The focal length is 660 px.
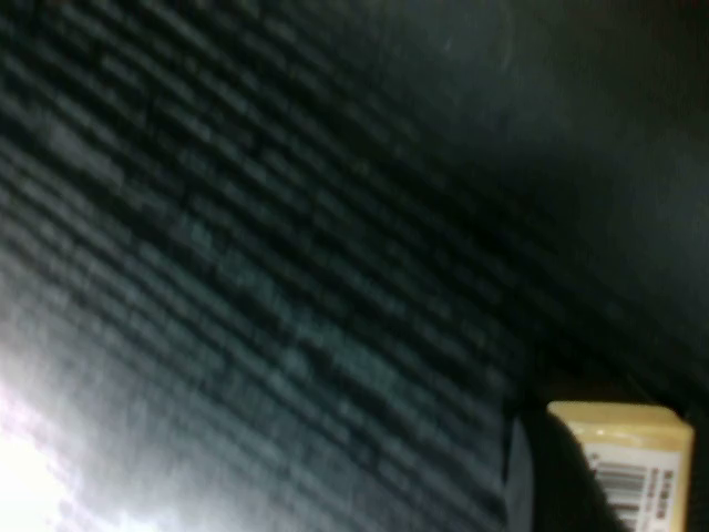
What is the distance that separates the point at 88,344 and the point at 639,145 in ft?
0.32

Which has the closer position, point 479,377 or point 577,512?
point 577,512

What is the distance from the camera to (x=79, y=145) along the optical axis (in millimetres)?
108

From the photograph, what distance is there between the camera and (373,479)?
118 millimetres

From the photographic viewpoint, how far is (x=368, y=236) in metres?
0.11

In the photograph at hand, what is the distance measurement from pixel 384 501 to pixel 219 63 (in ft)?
0.26

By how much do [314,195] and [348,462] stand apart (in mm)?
47

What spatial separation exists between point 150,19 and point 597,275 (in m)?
0.08

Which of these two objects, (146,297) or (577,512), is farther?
(146,297)

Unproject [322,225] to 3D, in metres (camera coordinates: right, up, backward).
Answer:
(-0.004, 0.008, -0.111)

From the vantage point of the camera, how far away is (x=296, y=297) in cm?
11.3

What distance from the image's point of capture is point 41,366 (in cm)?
11.5

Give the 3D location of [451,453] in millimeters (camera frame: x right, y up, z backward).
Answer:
(19, -32, -117)

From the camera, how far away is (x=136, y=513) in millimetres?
120

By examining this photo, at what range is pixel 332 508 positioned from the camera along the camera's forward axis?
0.12m

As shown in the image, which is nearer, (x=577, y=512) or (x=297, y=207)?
(x=577, y=512)

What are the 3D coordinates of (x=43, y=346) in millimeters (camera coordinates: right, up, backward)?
(-51, -12, -114)

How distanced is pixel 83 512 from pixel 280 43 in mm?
88

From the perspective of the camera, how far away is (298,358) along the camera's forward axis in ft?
0.38

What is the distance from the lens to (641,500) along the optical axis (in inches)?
3.95

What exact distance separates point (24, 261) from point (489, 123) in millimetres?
80
